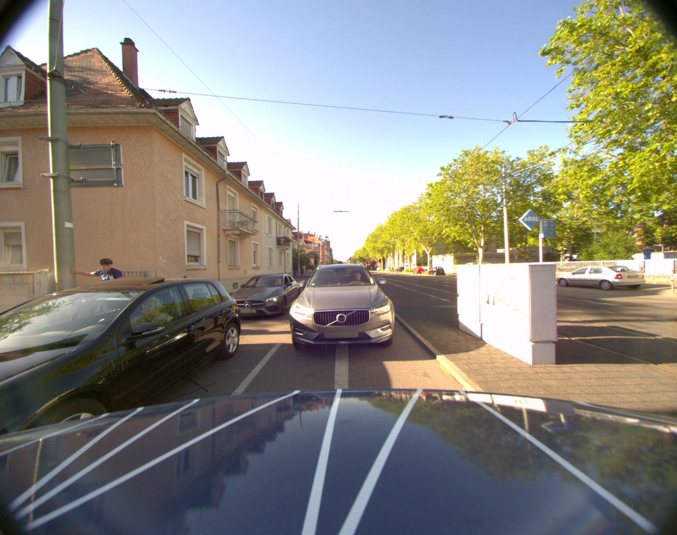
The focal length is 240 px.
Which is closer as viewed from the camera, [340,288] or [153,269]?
[340,288]

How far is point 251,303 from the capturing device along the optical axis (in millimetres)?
7319

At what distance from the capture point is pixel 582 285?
1511 centimetres

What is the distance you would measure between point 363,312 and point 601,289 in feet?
61.7

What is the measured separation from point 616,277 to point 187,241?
22844mm

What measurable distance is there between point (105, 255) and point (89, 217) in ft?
5.10

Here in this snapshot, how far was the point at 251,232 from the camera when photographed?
16.4m

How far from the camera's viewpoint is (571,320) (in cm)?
628

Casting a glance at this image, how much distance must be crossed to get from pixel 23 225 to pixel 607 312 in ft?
67.5

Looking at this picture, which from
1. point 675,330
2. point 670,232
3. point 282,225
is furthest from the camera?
point 670,232

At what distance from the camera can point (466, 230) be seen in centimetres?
3505

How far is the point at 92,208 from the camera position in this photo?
30.1ft

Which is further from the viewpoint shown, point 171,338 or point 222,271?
point 222,271

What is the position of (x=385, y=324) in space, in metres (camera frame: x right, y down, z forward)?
(0.76, 0.90, 3.95)

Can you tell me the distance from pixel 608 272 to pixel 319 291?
1769 centimetres

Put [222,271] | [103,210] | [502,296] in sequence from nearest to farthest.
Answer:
[502,296] < [103,210] < [222,271]

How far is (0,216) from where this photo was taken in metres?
9.22

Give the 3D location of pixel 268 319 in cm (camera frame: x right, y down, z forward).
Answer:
(-221, 152, 734)

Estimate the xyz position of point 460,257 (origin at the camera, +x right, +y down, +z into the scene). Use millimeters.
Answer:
(22019, -2398, 43570)

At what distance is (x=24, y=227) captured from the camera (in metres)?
9.21

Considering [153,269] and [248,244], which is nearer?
[153,269]

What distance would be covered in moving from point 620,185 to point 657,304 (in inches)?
296

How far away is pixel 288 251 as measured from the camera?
105ft
